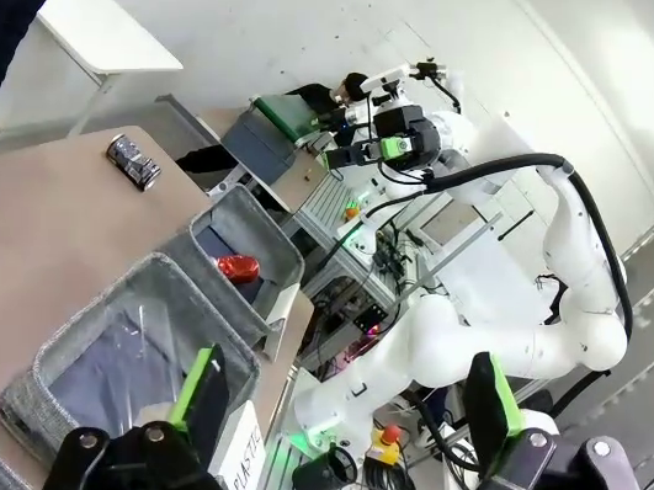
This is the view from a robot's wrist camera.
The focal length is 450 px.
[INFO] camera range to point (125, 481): 0.3 feet
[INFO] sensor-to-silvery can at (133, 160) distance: 2.6 feet
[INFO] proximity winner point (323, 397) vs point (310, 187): Point (323, 397)
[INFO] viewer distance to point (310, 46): 10.0 feet
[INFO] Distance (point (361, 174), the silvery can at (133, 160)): 7.1 feet
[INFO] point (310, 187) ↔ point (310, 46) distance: 4.6 feet
